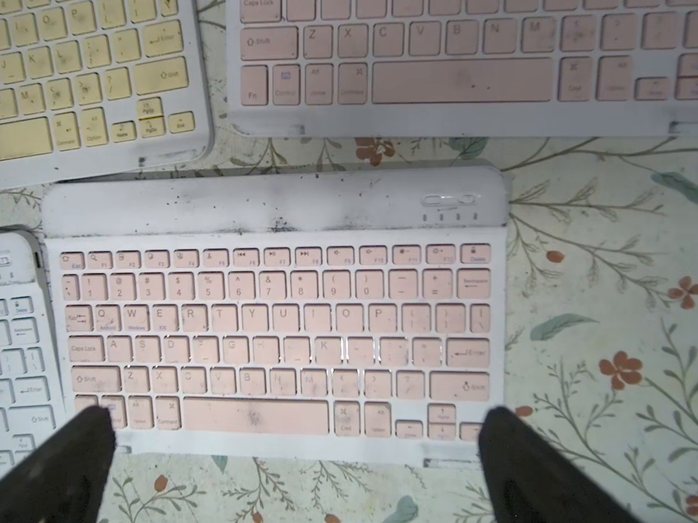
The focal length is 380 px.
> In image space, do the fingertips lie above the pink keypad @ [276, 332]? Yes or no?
no
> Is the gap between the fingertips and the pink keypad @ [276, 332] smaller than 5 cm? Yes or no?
no
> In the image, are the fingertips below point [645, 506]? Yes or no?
no
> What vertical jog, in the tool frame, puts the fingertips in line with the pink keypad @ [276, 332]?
6.1 cm down
